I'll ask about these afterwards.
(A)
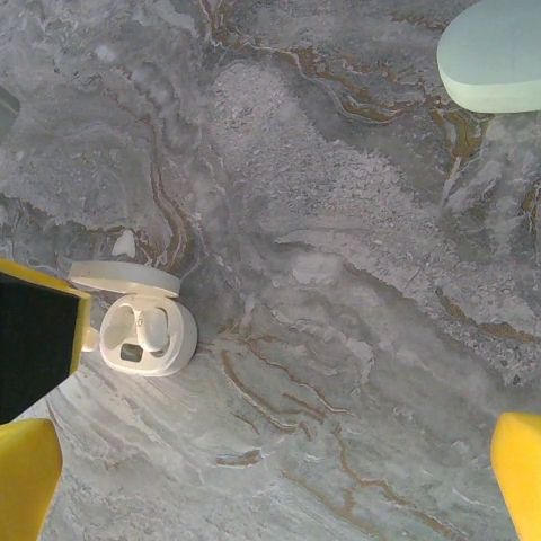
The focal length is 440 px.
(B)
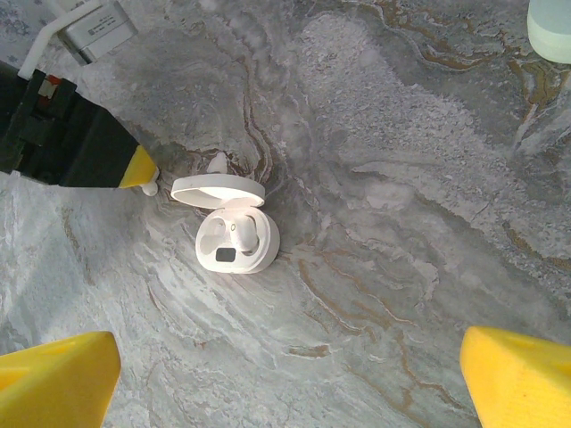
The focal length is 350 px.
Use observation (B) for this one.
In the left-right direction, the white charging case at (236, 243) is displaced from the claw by 29 millimeters left.
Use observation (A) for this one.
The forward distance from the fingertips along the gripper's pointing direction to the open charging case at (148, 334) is 110 millimeters.
